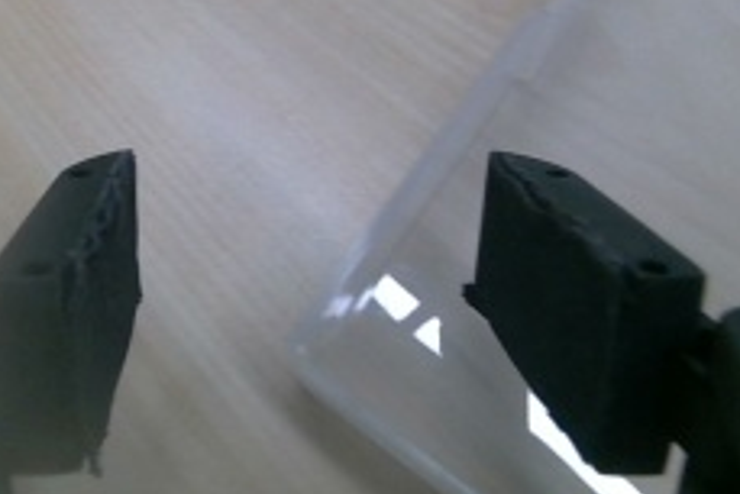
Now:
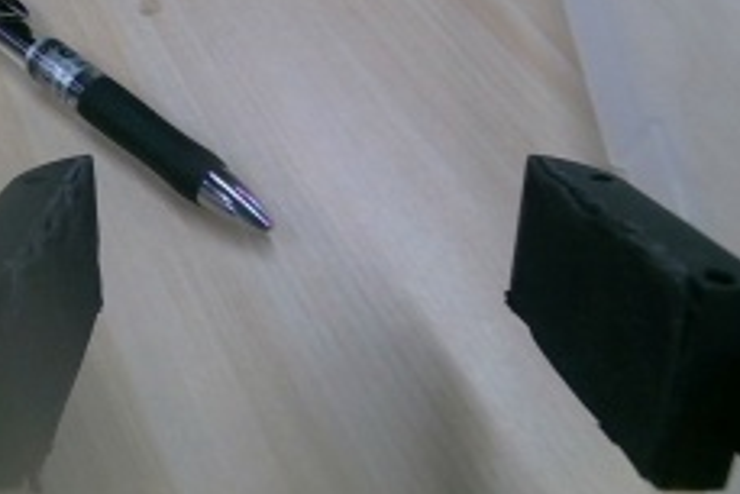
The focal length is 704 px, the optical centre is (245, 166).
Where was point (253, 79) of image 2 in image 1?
[45, 5]
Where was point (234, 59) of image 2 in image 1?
out of view
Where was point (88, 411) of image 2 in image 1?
out of view
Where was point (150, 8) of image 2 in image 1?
out of view
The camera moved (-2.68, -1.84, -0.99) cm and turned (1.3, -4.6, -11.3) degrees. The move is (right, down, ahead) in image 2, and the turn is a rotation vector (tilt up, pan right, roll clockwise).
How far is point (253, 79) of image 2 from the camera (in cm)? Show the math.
In image 1: (45, 5)
Lens distortion: small
Without the rotation = (45, 5) rotated by (-1.3, 4.6, 11.3) degrees = (138, -5)
Parallax in x = 138 - 253 = -115 px
Pixels from centre = 138 - 245 = -107 px
Depth = (focal length × move right - pixels from centre × move ahead) / parallax = (704 × (-2.68) - (-107) × (-0.99)) / (-115) = (-1886.72 - 105.93) / (-115) = -1992.65 / (-115) = 17.3 cm
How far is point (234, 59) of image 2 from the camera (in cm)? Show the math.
In image 1: out of view, so can't triangulate
Estimated depth ≈ 17.6 cm
